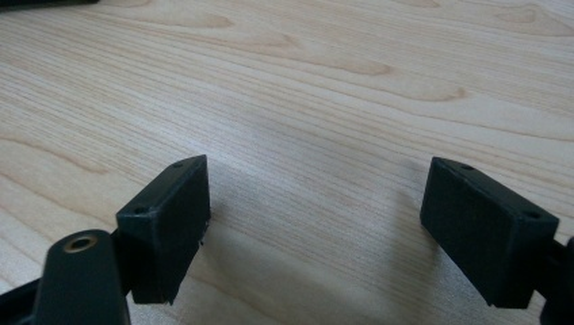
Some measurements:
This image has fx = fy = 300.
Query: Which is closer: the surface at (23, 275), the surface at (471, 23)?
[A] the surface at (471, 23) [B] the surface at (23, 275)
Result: [B] the surface at (23, 275)
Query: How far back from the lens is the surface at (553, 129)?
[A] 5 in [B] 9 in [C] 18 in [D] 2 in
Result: [A] 5 in
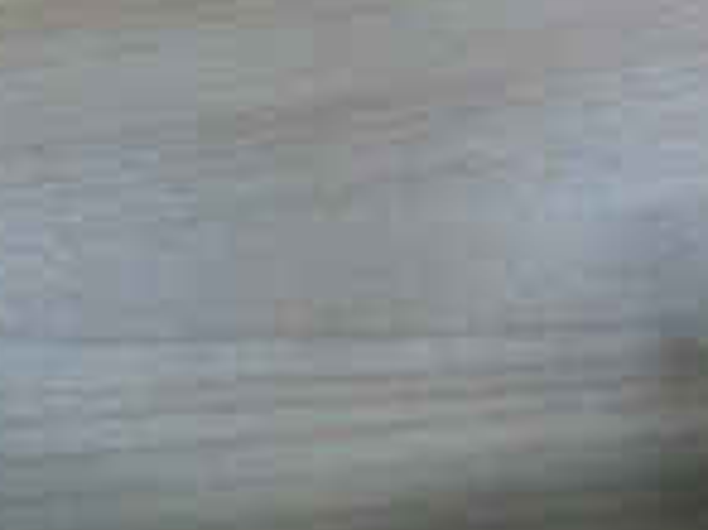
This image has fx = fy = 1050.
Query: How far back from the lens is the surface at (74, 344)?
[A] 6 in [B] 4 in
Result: [B] 4 in
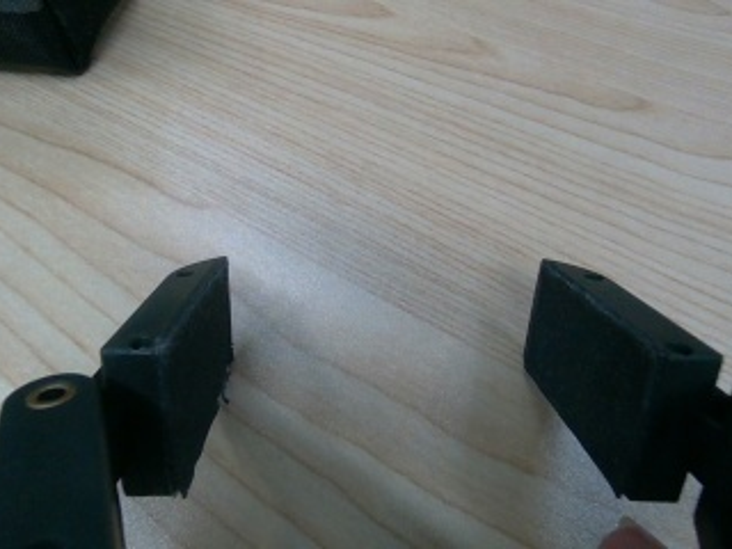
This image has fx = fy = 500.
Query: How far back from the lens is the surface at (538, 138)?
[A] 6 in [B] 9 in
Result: [A] 6 in
